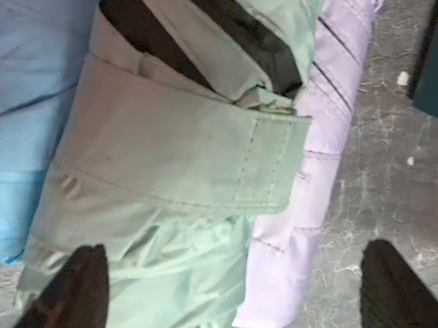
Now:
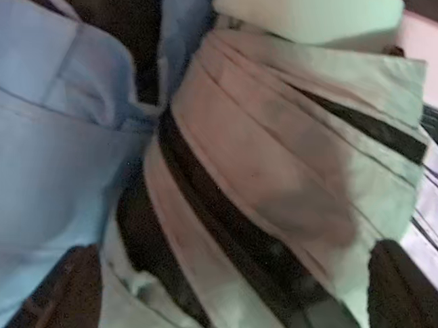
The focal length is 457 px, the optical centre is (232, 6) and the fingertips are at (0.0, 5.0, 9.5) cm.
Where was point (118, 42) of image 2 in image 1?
out of view
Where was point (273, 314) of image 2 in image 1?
[253, 60]
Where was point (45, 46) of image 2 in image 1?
out of view
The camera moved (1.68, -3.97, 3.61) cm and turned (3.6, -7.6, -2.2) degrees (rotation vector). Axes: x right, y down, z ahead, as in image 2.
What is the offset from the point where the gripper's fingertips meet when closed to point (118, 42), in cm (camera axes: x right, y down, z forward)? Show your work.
Match in image 1: out of view, so can't triangulate
Estimated depth ≈ 10.7 cm
Right of the camera = (x - centre x) * depth / focal length = (118 - 232) * 10.7 / 457 = -2.7 cm
Down from the camera = (y - centre y) * depth / focal length = (42 - 6) * 10.7 / 457 = 0.8 cm
Offset = (right, down, depth) - fingertips = (-2.7, 0.8, 10.7) - (0.0, 5.0, 9.5) = (-2.7, -4.2, 1.2) cm
Is that point where the fingertips would close? no
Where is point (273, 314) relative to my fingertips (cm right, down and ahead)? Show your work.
Match in image 1: (253, 60)
Lens distortion: small
Corrected for the turn = (253, 60) rotated by (-3.6, 7.6, 2.2) degrees = (312, 92)
Shift in y = 92 - 314 = -222 px
Pixels from centre = 92 - 6 = 86 px
Depth = (focal length * move down - pixels from centre * move ahead) / shift = (457 * (-3.97) - 86 * 3.61) / (-222) = (-1814.29 - 310.46) / (-222) = -2124.75 / (-222) = 9.6 cm
Right of the camera ≈ 0.9 cm
Down from the camera ≈ 6.0 cm
Offset = (right, down, depth) - fingertips = (0.9, 6.0, 9.6) - (0.0, 5.0, 9.5) = (0.9, 1.0, 0.1) cm
Is that point where the fingertips would close? yes
